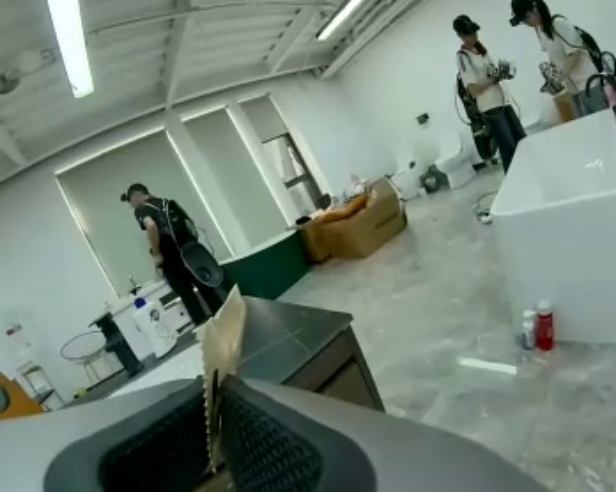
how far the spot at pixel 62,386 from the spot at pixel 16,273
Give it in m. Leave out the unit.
1.44
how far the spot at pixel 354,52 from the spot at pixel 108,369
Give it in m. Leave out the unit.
5.83
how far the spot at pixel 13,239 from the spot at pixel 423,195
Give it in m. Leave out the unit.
5.64
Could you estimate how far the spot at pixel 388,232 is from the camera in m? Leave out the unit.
3.13
